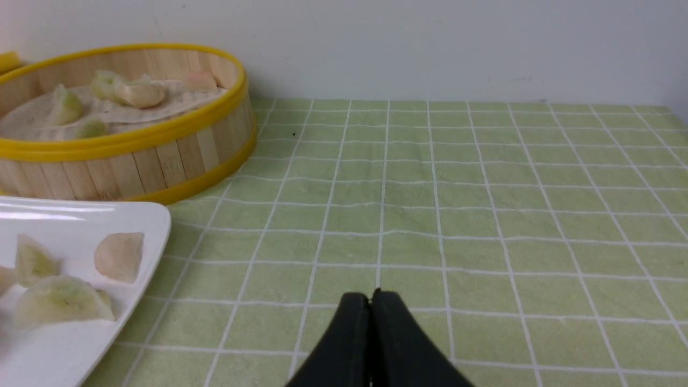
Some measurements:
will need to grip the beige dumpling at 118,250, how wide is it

3.2 centimeters

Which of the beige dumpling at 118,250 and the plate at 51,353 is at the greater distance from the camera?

the beige dumpling

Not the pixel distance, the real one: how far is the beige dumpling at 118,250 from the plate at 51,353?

8.0 centimeters

